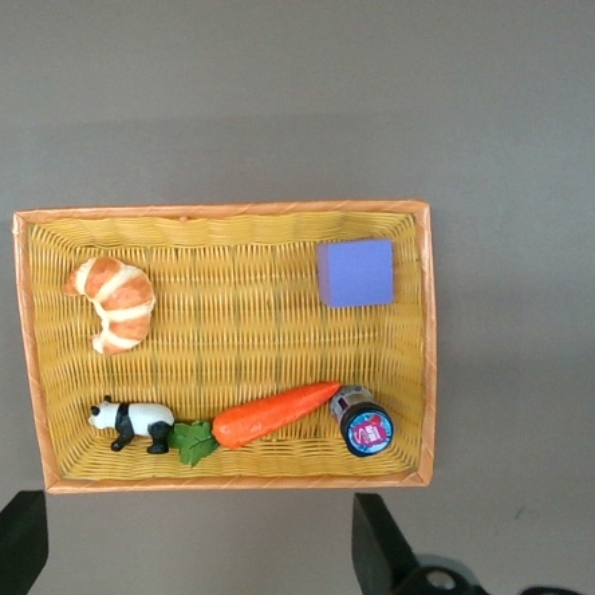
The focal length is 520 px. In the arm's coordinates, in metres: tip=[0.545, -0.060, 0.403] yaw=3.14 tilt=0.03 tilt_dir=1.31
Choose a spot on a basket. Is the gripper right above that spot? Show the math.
Basket: at (244, 331)
Spot straight below the gripper: (225, 342)
Offset right in the picture ≈ 0.021 m
Offset up in the picture ≈ 0.011 m
Picture right, in the arm's axes = (cos(yaw), sin(yaw)) = (cos(3.14), sin(3.14)) = (-1.000, 0.002)
Picture up, in the arm's axes = (-sin(yaw), cos(yaw)) = (-0.002, -1.000)
Move = offset right × picture right + offset up × picture up = 0.021 × (-1.000, 0.002) + 0.011 × (-0.002, -1.000) = (-0.021, -0.011) m
New position = tip + move = (0.545, -0.060) + (-0.021, -0.011) = (0.524, -0.071) m
Length of the move = √((-0.021)² + (-0.011)²) = 0.024 m
Lined up (within 0.02 m)? 0.024 ≥ 0.02, so no
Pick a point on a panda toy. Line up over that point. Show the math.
Panda toy: at (137, 418)
Spot straight below the gripper: (225, 342)
Offset right in the picture ≈ -0.094 m
Offset up in the picture ≈ -0.075 m
Picture right, in the arm's axes = (cos(yaw), sin(yaw)) = (cos(3.14), sin(3.14)) = (-1.000, 0.002)
Picture up, in the arm's axes = (-sin(yaw), cos(yaw)) = (-0.002, -1.000)
Move = offset right × picture right + offset up × picture up = -0.094 × (-1.000, 0.002) + (-0.075) × (-0.002, -1.000) = (0.094, 0.075) m
New position = tip + move = (0.545, -0.060) + (0.094, 0.075) = (0.639, 0.015) m
Length of the move = √(0.094² + 0.075²) = 0.120 m
Lined up before moving (within 0.02 m)? 0.120 ≥ 0.02, so no
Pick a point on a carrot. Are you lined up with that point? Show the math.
Carrot: at (244, 422)
Spot straight below the gripper: (225, 342)
Offset right in the picture ≈ 0.019 m
Offset up in the picture ≈ -0.080 m
Picture right, in the arm's axes = (cos(yaw), sin(yaw)) = (cos(3.14), sin(3.14)) = (-1.000, 0.002)
Picture up, in the arm's axes = (-sin(yaw), cos(yaw)) = (-0.002, -1.000)
Move = offset right × picture right + offset up × picture up = 0.019 × (-1.000, 0.002) + (-0.080) × (-0.002, -1.000) = (-0.019, 0.080) m
New position = tip + move = (0.545, -0.060) + (-0.019, 0.080) = (0.526, 0.020) m
Length of the move = √((-0.019)² + 0.080²) = 0.082 m
Lined up (within 0.02 m)? 0.082 ≥ 0.02, so no
